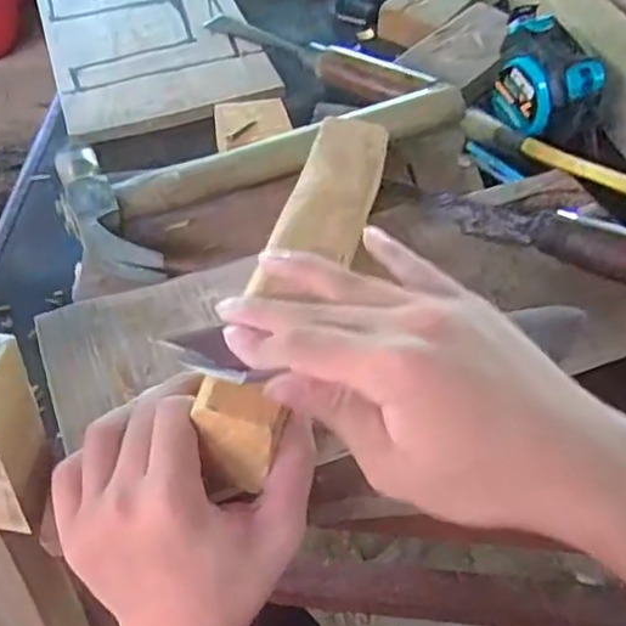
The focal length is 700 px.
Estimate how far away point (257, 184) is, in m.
0.443
